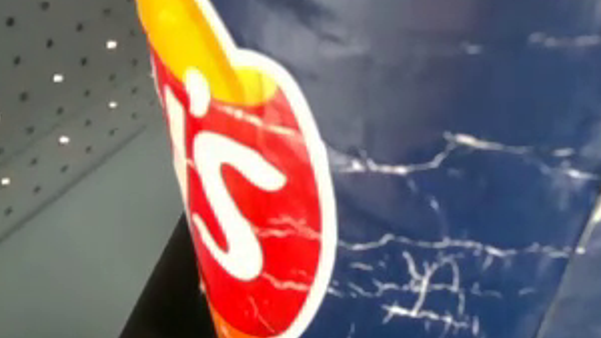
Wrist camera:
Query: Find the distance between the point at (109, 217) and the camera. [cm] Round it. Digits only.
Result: 44
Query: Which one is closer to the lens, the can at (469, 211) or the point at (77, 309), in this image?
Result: can at (469, 211)
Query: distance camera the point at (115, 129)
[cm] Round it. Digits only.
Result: 46
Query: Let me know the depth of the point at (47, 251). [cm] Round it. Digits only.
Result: 41
